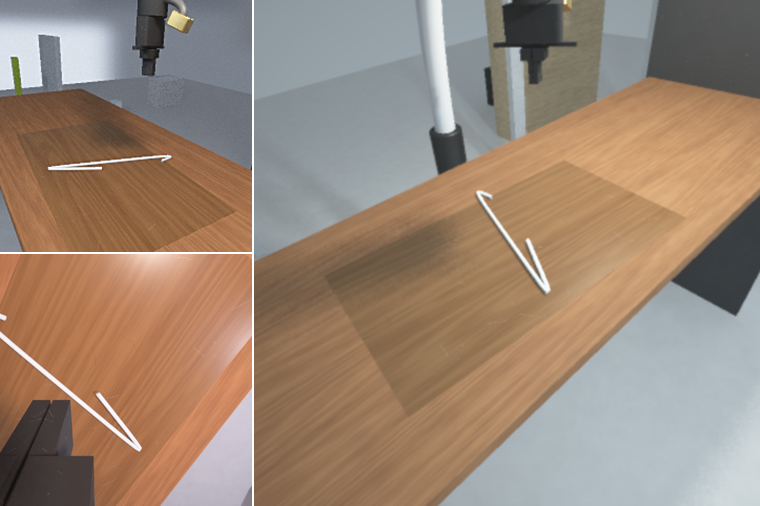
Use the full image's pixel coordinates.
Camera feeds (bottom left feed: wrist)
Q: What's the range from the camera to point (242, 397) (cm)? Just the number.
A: 38.4
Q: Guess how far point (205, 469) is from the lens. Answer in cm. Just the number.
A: 152.3
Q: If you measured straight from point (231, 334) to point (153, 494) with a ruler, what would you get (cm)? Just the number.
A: 31.7
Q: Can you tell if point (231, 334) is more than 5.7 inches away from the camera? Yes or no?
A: yes
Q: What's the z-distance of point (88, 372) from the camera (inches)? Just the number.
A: 13.4
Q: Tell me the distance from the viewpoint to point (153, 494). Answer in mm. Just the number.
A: 448
